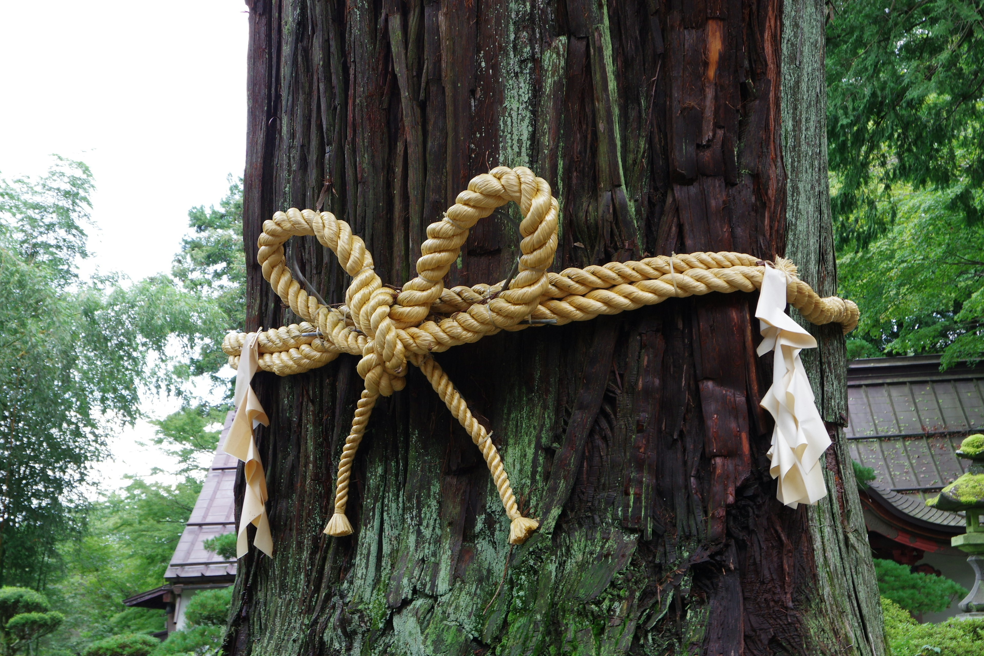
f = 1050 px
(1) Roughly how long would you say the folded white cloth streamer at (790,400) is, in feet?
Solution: 1.8 feet
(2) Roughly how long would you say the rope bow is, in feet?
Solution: 4.7 feet
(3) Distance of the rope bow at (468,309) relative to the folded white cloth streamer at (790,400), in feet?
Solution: 2.5 feet
